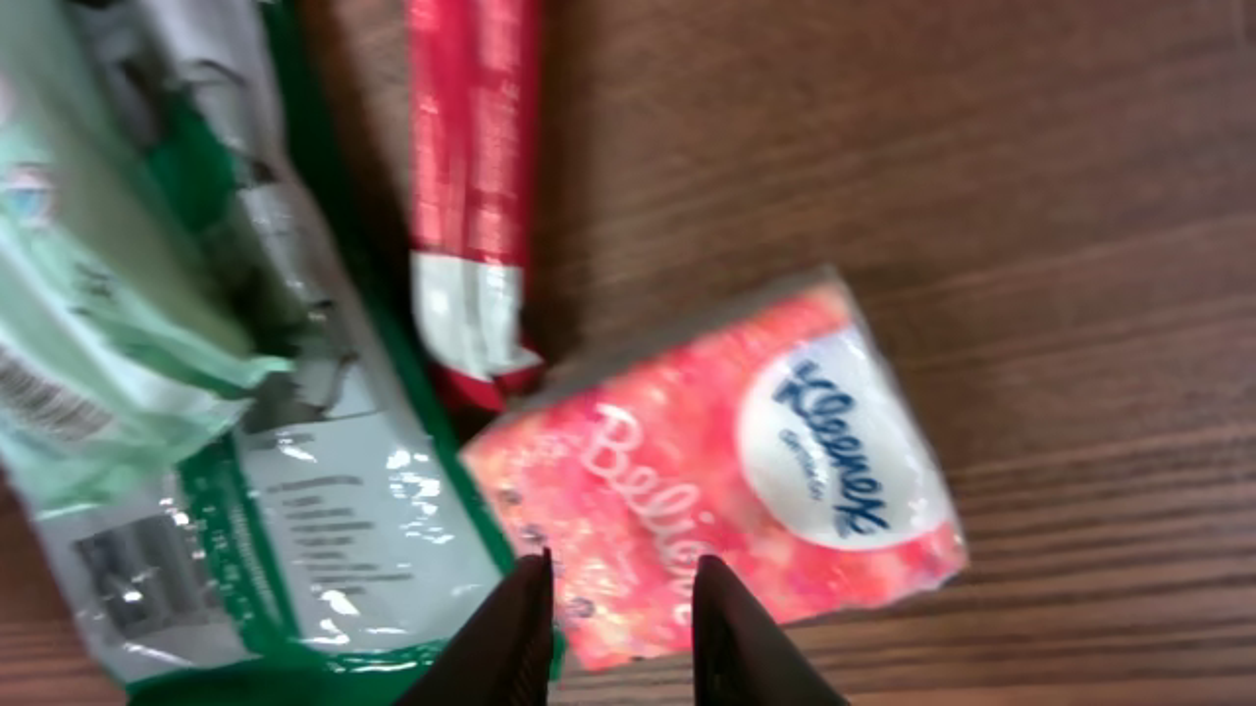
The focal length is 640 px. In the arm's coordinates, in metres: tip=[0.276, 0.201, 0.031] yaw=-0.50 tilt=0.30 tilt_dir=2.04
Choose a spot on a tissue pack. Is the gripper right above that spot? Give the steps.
Tissue pack: at (746, 493)
Where the gripper would land: (644, 529)
Offset right in the image: about 0.018 m
Offset up in the image: about 0.010 m
Image right, in the arm's axes = (cos(yaw), sin(yaw)) = (cos(-0.50), sin(-0.50)) = (0.878, -0.479)
Image up, in the arm's axes = (-sin(yaw), cos(yaw)) = (0.479, 0.878)
Move = offset right * image right + offset up * image up = 0.018 * (0.878, -0.479) + 0.010 * (0.479, 0.878) = (0.021, 0.000) m
New position = tip + move = (0.276, 0.201) + (0.021, 0.000) = (0.297, 0.201) m
Length of the move = sqrt(0.021^2 + 0.000^2) = 0.021 m
Lined up (within 0.02 m)? 0.021 >= 0.02, so no
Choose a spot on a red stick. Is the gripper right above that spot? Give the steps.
Red stick: at (473, 179)
Where the gripper would land: (644, 529)
Offset right in the image: about -0.035 m
Offset up in the image: about 0.058 m
Image right, in the arm's axes = (cos(yaw), sin(yaw)) = (cos(-0.50), sin(-0.50)) = (0.878, -0.479)
Image up, in the arm's axes = (-sin(yaw), cos(yaw)) = (0.479, 0.878)
Move = offset right * image right + offset up * image up = -0.035 * (0.878, -0.479) + 0.058 * (0.479, 0.878) = (-0.003, 0.068) m
New position = tip + move = (0.276, 0.201) + (-0.003, 0.068) = (0.273, 0.269) m
Length of the move = sqrt((-0.003)^2 + 0.068^2) = 0.068 m
Lined up (within 0.02 m)? 0.068 >= 0.02, so no
